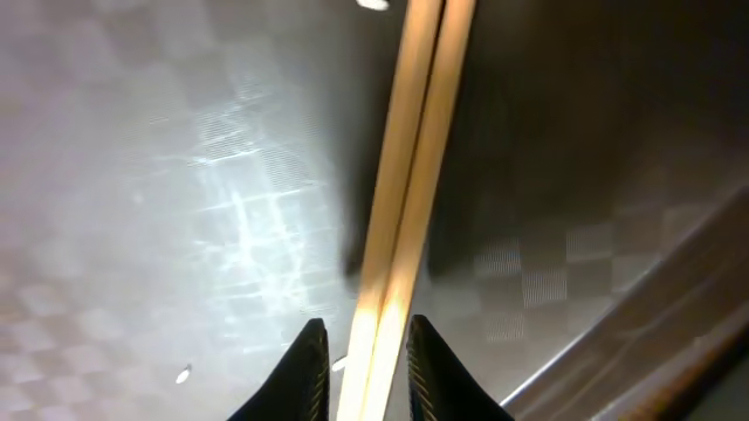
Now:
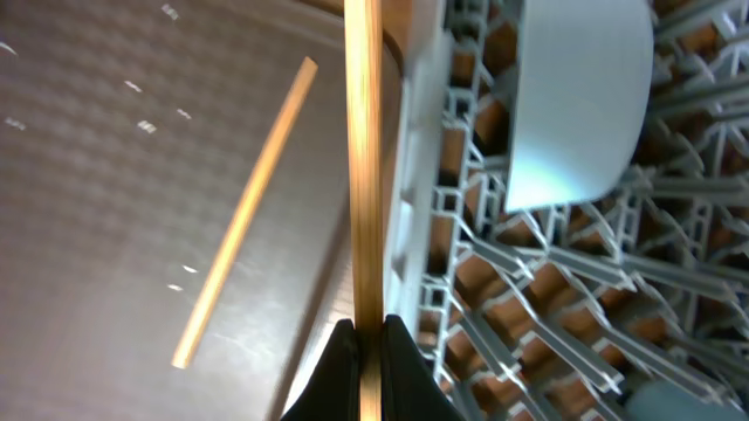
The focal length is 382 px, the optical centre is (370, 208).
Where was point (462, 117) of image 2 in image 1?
out of view
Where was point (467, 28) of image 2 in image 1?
out of view
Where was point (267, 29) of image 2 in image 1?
out of view
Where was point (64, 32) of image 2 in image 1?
out of view
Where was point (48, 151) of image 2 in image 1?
out of view
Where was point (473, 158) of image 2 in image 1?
out of view
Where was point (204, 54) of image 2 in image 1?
out of view
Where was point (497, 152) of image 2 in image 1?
out of view
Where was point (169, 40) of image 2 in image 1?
out of view
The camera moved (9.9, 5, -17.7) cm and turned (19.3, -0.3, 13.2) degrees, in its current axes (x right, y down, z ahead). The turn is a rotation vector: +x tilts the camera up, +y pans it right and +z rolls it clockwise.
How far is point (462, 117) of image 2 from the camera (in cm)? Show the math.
Match in image 1: out of view, so can't triangulate
Estimated depth ≈ 25.9 cm
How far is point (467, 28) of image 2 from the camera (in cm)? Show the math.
Match in image 1: out of view, so can't triangulate
Estimated depth ≈ 25.7 cm
